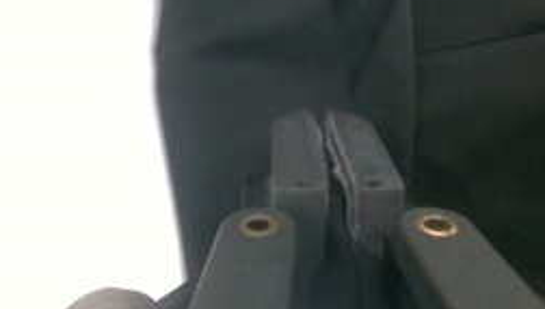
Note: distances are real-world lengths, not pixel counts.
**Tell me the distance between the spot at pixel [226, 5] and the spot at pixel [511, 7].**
My estimate is 0.079 meters.

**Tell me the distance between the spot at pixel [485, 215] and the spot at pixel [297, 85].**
My estimate is 0.055 meters.

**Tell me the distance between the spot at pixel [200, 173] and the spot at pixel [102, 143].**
My estimate is 0.041 meters.

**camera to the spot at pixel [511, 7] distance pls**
The camera is 0.125 meters from the spot at pixel [511, 7].

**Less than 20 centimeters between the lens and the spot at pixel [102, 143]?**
yes

